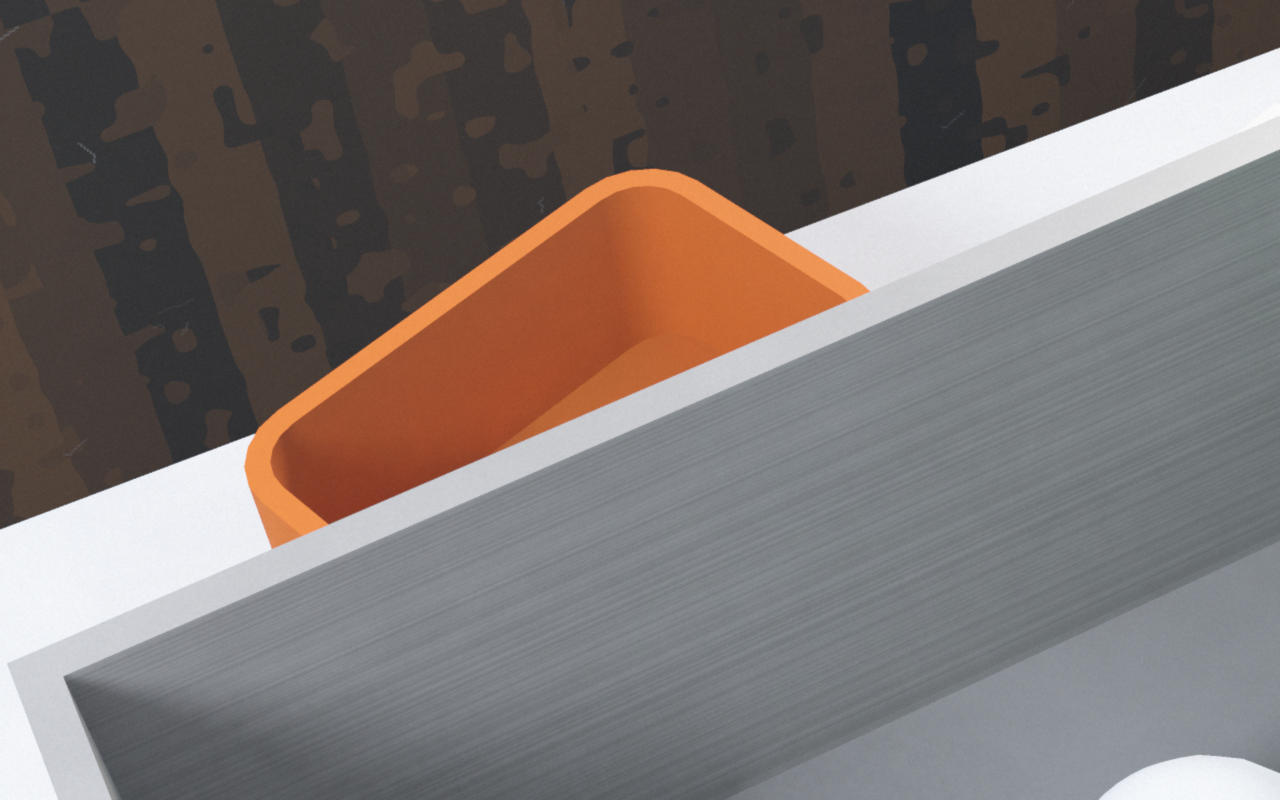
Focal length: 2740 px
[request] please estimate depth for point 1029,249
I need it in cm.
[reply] 50.6 cm
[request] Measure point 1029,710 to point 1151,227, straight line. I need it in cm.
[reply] 11.8 cm
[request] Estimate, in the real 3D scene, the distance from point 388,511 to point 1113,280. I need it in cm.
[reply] 14.5 cm
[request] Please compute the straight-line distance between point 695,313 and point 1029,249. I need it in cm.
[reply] 16.5 cm
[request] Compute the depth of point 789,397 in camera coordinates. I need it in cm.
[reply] 50.1 cm
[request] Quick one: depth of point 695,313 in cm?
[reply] 66.0 cm
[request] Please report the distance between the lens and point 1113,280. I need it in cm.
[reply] 51.9 cm
